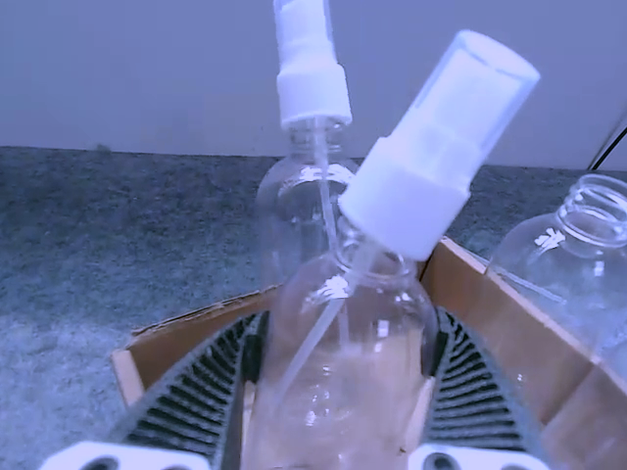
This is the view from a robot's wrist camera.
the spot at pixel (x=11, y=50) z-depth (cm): 27.3
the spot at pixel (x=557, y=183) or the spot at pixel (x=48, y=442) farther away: spot at pixel (x=557, y=183)
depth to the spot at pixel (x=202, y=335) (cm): 16.5
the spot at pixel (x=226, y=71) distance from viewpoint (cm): 30.3
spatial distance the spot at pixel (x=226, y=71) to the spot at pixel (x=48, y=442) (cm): 23.9
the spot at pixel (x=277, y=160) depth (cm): 34.5
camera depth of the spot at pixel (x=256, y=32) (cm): 29.1
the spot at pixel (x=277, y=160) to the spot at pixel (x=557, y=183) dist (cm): 23.8
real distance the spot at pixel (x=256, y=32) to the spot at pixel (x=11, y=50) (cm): 15.2
